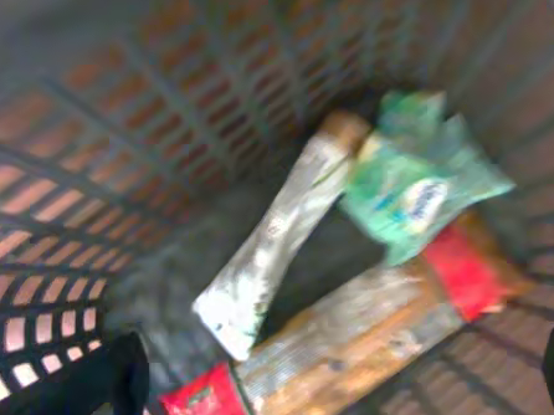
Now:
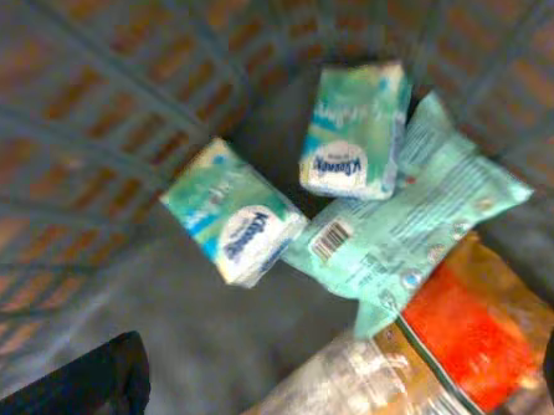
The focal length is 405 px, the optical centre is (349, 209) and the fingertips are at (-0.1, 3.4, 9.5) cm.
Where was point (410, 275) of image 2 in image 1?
[429, 228]
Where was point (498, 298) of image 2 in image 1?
[484, 250]
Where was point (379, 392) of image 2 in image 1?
[403, 297]
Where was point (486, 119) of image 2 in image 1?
[492, 134]
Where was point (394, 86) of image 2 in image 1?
[437, 106]
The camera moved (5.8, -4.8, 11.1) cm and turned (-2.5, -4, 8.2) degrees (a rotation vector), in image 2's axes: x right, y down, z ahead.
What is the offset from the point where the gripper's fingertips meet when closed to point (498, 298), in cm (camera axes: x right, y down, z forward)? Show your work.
Same point in image 1: (484, 250)
Lens distortion: small
Corrected for the turn = (484, 250) rotated by (2.5, 4, -8.2) degrees = (519, 211)
Shift in y = 211 - 298 = -87 px
Pixels from centre = 211 - 209 = 2 px
Depth = (focal length * move down - pixels from centre * move ahead) / shift = (405 * (-4.8) - 2 * 11.1) / (-87) = (-1944 - 22.2) / (-87) = -1966.2 / (-87) = 22.6 cm
Right of the camera = (x - centre x) * depth / focal length = (498 - 349) * 22.6 / 405 = 8.3 cm
Down from the camera = (y - centre y) * depth / focal length = (298 - 209) * 22.6 / 405 = 5.0 cm
Offset = (right, down, depth) - fingertips = (8.3, 5.0, 22.6) - (-0.1, 3.4, 9.5) = (8.4, 1.6, 13.1) cm
Between the fingers? no
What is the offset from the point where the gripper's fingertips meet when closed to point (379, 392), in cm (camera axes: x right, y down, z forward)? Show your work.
Same point in image 1: (403, 297)
Lens distortion: small
Corrected for the turn = (403, 297) rotated by (2.5, 4, -8.2) degrees = (442, 269)
Shift in y = 269 - 392 = -123 px
Pixels from centre = 269 - 209 = 60 px
Depth = (focal length * move down - pixels from centre * move ahead) / shift = (405 * (-4.8) - 60 * 11.1) / (-123) = (-1944 - 666) / (-123) = -2610 / (-123) = 21.2 cm
Right of the camera = (x - centre x) * depth / focal length = (379 - 349) * 21.2 / 405 = 1.6 cm
Down from the camera = (y - centre y) * depth / focal length = (392 - 209) * 21.2 / 405 = 9.6 cm
Offset = (right, down, depth) - fingertips = (1.6, 9.6, 21.2) - (-0.1, 3.4, 9.5) = (1.7, 6.2, 11.7) cm
Between the fingers? no
